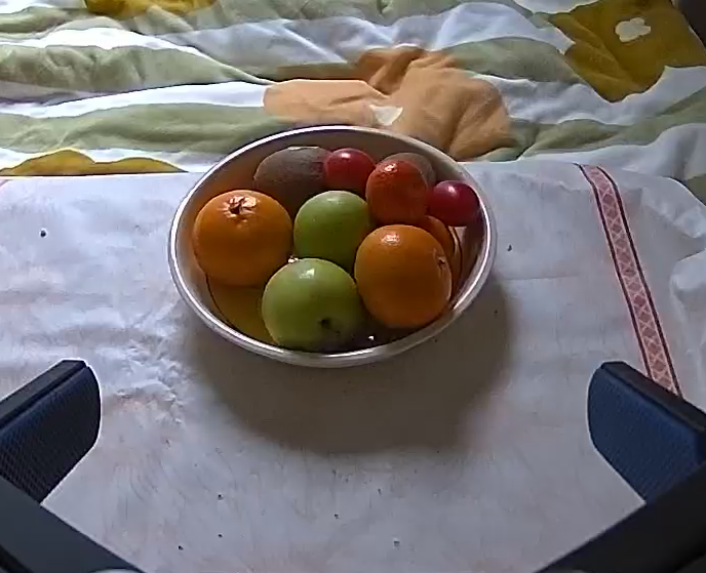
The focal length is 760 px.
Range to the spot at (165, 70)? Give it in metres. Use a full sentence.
Measured from the camera, the spot at (165, 70) is 0.948 metres away.
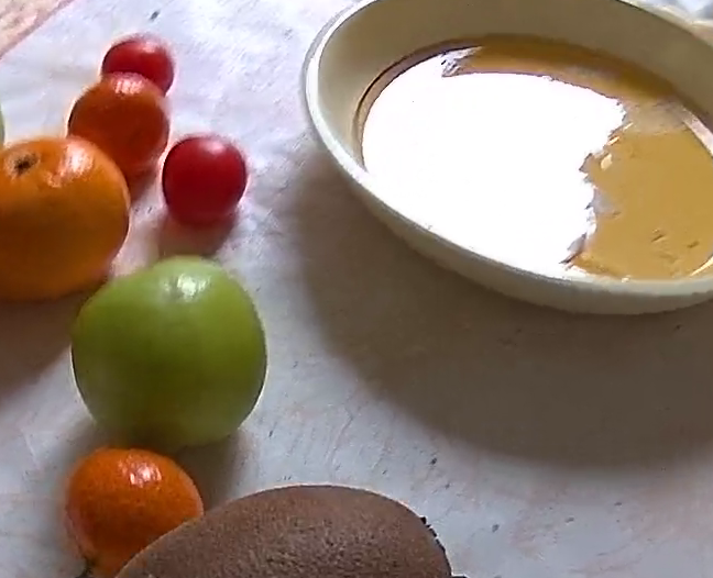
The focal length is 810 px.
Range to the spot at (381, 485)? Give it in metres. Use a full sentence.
Measured from the camera, the spot at (381, 485) is 0.226 metres away.
